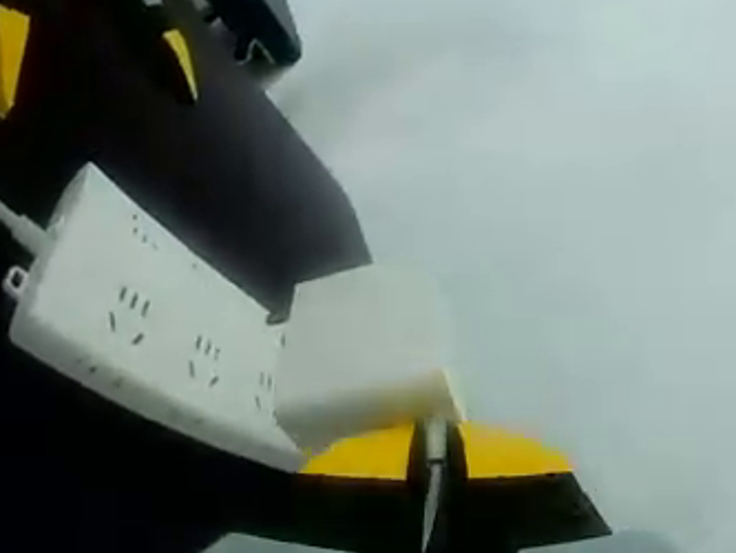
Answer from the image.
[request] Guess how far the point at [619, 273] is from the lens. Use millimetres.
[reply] Looks like 534mm.
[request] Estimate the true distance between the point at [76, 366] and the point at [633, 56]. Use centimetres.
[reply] I get 91cm.
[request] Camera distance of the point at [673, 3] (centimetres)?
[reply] Around 69cm.
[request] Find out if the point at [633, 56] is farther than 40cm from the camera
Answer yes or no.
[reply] Yes.
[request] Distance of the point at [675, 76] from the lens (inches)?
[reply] About 24in.
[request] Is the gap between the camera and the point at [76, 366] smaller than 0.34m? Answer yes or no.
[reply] Yes.
